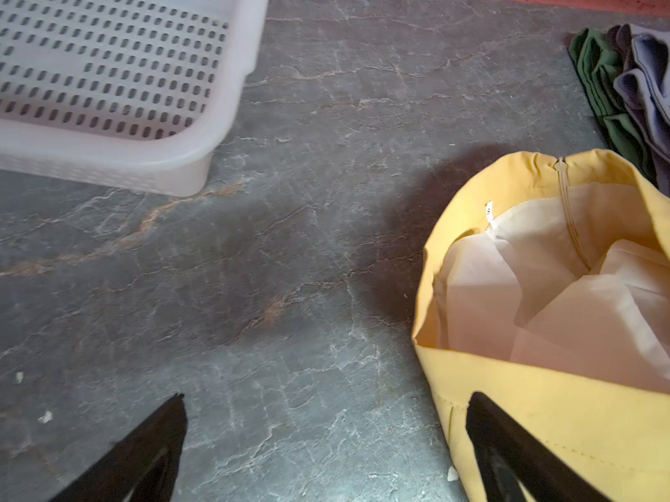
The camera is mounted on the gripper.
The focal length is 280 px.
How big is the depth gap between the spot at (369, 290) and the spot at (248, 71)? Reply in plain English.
91 millimeters behind.
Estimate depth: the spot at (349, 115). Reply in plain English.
Roughly 278 millimeters from the viewpoint.
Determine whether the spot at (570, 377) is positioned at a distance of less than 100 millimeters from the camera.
no
